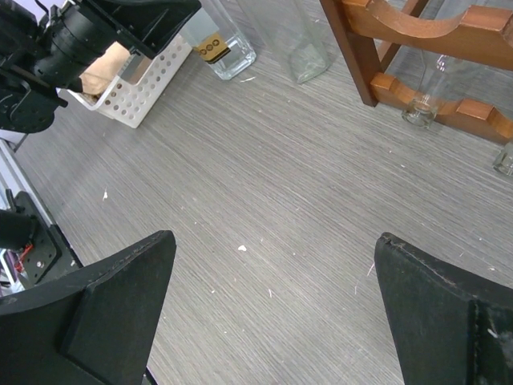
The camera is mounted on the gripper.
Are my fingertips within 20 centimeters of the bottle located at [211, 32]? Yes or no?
No

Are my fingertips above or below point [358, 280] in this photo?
Above

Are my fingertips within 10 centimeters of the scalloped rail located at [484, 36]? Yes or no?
No

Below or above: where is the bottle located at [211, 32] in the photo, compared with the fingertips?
Above

